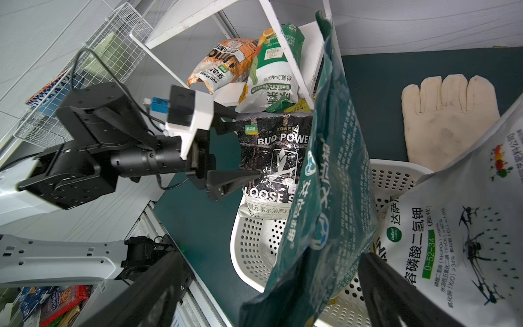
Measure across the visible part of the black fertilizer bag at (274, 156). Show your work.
Actual size ≈ 15.8 cm
Edge pixels: (274, 115), (274, 219)
Size in the image = 219 − 115 = 104 px
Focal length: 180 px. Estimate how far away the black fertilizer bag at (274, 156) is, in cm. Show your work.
Distance = focal length × actual size / size in the image = 180 × 15.8 / 104 = 27.3 cm
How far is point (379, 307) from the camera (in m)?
0.08
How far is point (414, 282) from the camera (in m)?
0.20
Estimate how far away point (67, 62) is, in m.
0.48
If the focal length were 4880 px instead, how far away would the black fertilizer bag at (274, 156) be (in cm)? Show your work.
Distance = focal length × actual size / size in the image = 4880 × 15.8 / 104 = 741.4 cm
